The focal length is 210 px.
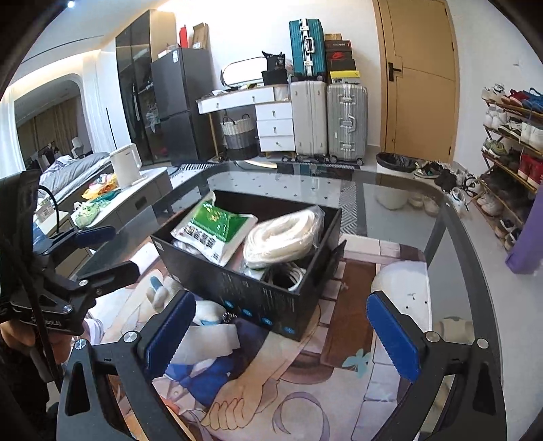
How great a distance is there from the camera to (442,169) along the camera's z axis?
1348 mm

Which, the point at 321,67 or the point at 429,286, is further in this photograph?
the point at 321,67

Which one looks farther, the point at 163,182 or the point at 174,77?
the point at 174,77

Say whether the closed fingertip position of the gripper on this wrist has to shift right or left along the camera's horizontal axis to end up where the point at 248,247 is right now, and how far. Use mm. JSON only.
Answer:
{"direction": "left", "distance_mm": 32}

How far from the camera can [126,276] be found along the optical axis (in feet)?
0.407

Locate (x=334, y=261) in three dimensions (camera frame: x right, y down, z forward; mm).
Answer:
(55, 28, 212)

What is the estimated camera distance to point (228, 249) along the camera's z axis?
19.7 centimetres

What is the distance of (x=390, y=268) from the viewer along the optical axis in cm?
23.4

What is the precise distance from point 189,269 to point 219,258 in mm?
35

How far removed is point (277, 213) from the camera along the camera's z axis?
0.251 meters

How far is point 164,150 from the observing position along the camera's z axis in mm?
2250

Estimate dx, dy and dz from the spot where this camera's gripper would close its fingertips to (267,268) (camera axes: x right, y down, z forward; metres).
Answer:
(-0.013, -0.008, 0.047)

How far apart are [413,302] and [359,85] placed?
178.9 cm

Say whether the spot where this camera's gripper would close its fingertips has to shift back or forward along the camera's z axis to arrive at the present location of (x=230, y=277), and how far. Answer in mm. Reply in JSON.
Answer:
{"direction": "forward", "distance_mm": 26}

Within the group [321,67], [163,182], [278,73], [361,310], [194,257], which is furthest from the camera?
[278,73]

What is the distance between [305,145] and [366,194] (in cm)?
153.8

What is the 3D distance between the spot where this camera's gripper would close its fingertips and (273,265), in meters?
0.050

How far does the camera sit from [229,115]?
206.2cm

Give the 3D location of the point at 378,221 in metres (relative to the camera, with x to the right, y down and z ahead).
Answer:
(0.170, -0.023, 0.338)

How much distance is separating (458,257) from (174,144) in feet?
8.699

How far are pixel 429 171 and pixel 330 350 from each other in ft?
6.156

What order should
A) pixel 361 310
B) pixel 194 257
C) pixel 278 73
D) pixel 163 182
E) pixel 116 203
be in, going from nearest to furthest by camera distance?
pixel 194 257
pixel 361 310
pixel 116 203
pixel 163 182
pixel 278 73

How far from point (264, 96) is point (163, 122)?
1.291 m

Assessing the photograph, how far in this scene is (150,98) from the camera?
1794mm

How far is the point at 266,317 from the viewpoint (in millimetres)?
168

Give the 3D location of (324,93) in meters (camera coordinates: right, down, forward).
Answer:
(0.359, -1.185, 1.431)

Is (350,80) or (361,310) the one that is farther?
(350,80)
